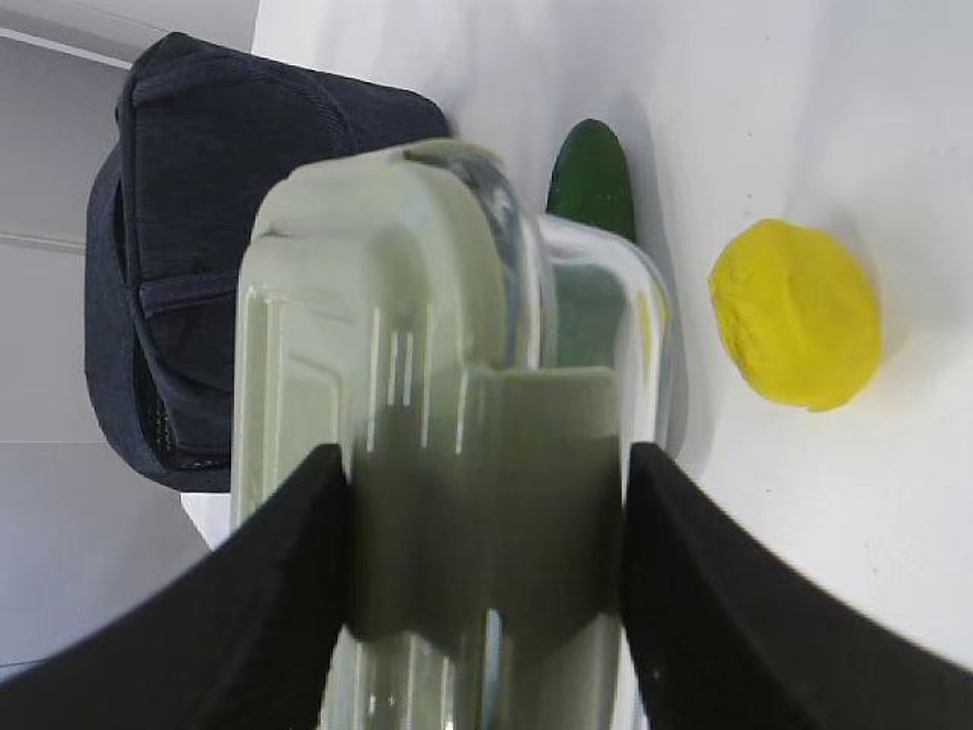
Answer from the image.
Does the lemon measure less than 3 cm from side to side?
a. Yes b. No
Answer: b
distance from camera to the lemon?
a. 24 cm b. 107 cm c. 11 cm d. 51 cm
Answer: a
